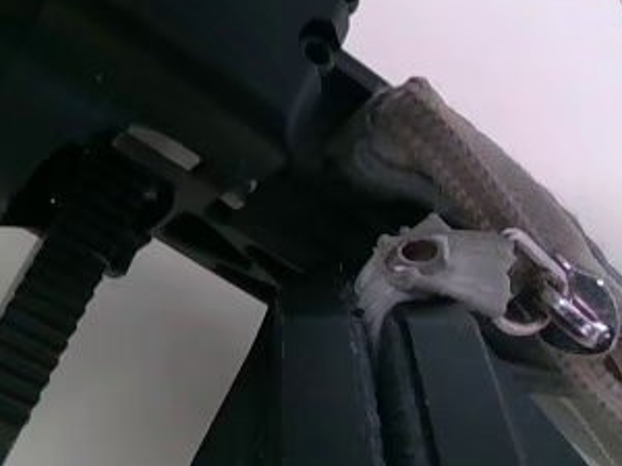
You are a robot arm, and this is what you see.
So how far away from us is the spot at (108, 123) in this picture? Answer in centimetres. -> Depth: 8.6 centimeters.
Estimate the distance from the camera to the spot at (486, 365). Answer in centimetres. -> I'd estimate 7.1 centimeters.
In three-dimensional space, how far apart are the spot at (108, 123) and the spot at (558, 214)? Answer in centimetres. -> approx 5.4 centimeters
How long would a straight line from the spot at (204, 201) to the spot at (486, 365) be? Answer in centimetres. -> Straight line: 3.9 centimeters.
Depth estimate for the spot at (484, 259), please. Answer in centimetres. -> I'd say 8.8 centimeters.
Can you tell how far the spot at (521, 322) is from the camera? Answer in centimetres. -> Somewhere near 9.0 centimeters.
